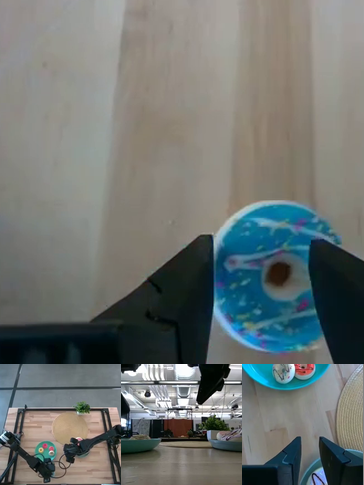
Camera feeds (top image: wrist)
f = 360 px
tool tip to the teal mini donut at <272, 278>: 8 mm.
